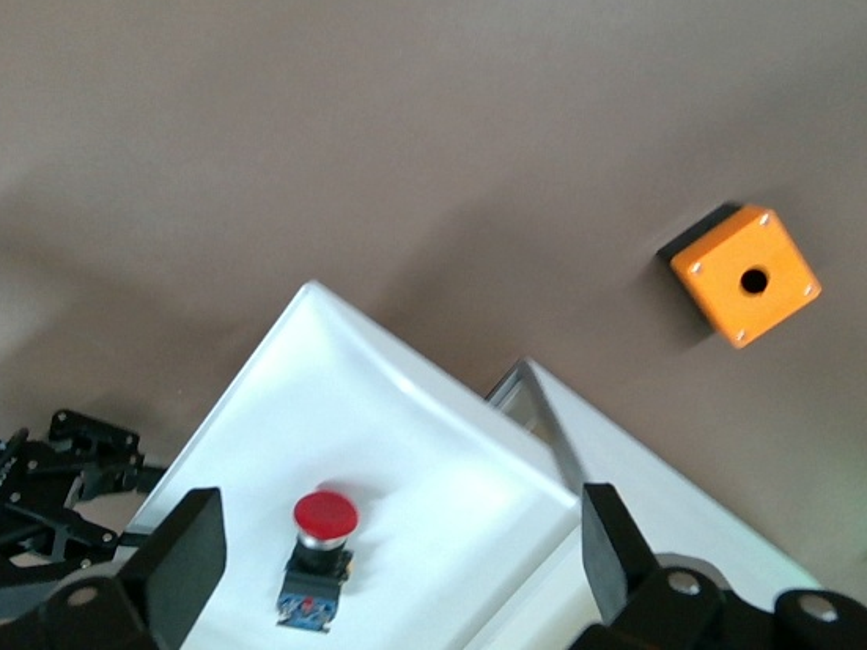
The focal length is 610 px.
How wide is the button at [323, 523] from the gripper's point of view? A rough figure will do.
4 cm
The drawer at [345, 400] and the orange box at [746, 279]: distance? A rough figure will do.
30 cm
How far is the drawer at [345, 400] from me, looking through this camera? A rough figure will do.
36 cm
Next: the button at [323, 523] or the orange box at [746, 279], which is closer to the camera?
The button
